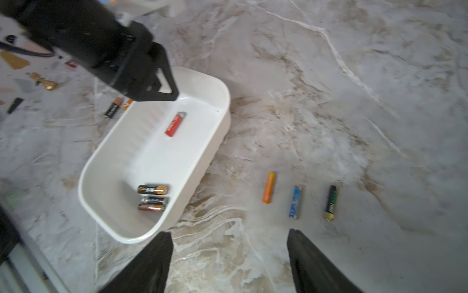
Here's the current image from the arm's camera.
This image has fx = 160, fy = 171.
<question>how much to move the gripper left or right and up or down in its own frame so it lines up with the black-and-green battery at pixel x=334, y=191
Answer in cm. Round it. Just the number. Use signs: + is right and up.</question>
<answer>(+14, -6)</answer>
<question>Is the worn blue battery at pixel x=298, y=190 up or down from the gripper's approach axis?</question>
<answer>down</answer>
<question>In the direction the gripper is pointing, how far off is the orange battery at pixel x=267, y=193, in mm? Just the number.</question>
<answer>119</answer>
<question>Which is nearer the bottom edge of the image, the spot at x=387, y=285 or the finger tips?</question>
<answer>the spot at x=387, y=285</answer>
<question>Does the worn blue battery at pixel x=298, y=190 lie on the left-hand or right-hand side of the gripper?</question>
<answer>right</answer>
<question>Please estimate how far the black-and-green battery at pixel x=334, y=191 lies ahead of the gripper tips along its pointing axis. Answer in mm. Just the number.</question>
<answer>108</answer>
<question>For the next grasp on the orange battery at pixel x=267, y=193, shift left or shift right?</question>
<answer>right</answer>
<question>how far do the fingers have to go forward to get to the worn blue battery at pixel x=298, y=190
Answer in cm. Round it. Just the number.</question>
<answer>12</answer>
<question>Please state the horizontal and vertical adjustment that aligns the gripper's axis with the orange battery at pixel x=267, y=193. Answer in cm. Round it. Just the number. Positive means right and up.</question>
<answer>(+5, -7)</answer>
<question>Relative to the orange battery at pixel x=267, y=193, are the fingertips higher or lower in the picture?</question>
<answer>lower</answer>
